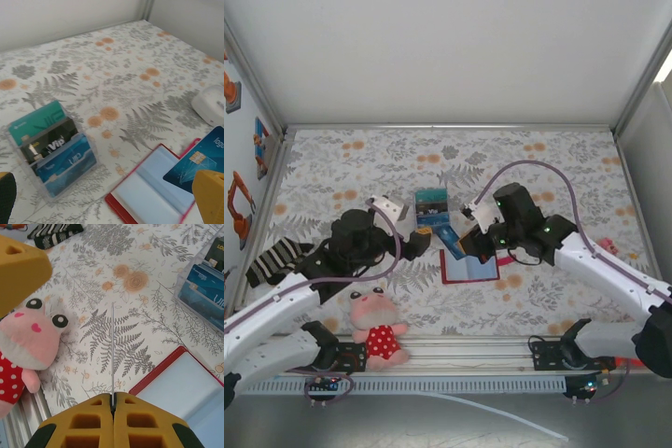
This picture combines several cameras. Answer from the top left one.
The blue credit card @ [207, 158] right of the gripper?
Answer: yes
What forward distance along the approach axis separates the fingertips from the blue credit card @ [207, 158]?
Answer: It's 3.7 cm.
